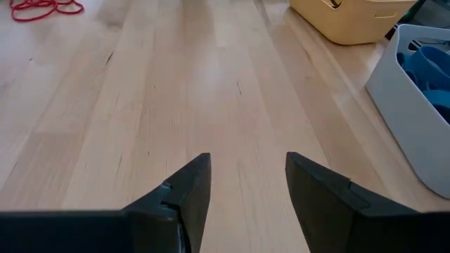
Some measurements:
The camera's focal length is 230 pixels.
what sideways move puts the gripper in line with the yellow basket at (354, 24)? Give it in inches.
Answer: right 7.5in
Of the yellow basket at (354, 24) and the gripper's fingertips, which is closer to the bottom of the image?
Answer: the gripper's fingertips
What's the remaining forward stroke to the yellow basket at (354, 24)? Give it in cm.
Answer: approx. 29.6cm
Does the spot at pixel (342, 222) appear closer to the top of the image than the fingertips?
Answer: no
